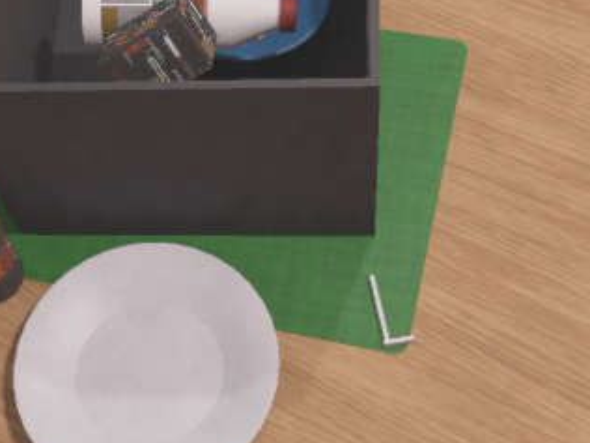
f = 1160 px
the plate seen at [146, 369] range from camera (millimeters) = 909
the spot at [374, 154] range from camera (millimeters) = 840
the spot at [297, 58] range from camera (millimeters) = 1039
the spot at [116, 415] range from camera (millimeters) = 892
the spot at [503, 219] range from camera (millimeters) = 961
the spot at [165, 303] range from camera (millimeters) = 934
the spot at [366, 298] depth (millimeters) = 933
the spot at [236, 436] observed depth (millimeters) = 866
